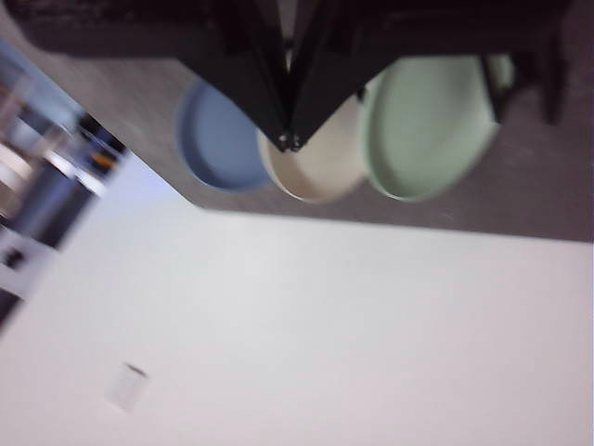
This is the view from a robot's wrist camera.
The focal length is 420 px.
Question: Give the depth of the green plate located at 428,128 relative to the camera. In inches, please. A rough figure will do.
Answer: Its depth is about 18 inches.

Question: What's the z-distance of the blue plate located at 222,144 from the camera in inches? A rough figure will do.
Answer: About 24 inches from the camera.

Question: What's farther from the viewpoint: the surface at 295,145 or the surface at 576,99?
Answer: The surface at 576,99 is the more distant one.

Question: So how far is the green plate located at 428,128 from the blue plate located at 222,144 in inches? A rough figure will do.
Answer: Looks like 11 inches.

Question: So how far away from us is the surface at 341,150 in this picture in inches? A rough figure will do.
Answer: It's 22 inches away.

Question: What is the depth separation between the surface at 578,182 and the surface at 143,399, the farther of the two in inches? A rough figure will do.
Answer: 14 inches farther.

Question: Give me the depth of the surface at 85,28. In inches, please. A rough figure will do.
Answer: The camera is 2 inches from the surface at 85,28.

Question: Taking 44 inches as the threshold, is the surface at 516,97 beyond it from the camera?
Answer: Nope

